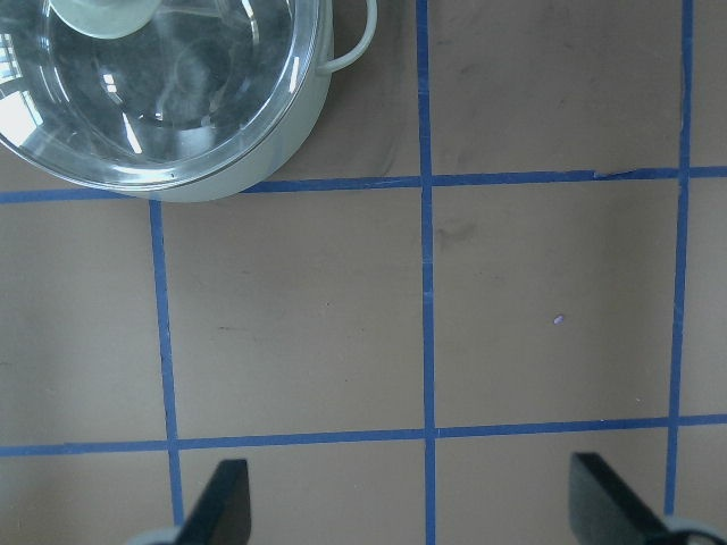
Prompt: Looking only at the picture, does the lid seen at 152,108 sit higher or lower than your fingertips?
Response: The lid seen at 152,108 is higher in the picture.

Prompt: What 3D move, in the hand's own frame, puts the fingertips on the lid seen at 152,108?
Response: The gripper should go 18.2 cm to the left, 16.4 cm up and 27.2 cm forward.

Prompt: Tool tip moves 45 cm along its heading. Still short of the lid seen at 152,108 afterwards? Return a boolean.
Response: false

